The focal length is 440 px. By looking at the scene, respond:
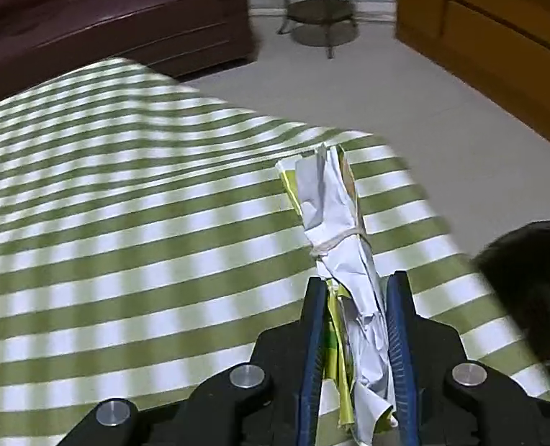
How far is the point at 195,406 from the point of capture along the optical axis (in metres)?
0.072

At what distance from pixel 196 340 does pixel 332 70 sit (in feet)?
4.872

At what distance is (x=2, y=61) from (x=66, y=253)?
4.444ft

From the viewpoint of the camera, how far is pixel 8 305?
0.227 meters

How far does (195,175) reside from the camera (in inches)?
11.56

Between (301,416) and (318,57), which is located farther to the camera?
(318,57)

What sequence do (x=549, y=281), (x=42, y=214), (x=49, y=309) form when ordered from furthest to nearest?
(x=549, y=281) → (x=42, y=214) → (x=49, y=309)

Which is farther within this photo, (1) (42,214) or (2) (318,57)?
(2) (318,57)

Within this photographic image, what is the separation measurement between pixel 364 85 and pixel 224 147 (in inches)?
48.03

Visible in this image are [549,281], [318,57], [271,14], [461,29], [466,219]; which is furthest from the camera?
[271,14]

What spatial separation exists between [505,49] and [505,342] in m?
1.268

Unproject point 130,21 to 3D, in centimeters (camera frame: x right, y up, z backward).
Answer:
(-52.0, 66.4, -134.7)

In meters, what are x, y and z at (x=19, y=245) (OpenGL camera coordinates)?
(-0.171, -0.018, -0.257)

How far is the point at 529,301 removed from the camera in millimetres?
349

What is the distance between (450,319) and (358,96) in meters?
1.316

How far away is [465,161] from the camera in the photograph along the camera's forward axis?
112.9 cm

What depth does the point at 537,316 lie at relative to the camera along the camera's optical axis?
1.093 ft

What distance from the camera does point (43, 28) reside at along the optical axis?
132.7 centimetres

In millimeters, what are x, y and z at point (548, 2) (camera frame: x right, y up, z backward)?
(709, 586, -901)

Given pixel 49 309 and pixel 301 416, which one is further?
pixel 49 309

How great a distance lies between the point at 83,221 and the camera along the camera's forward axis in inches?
10.59

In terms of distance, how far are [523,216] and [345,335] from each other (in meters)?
1.039

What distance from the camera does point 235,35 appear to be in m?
1.539
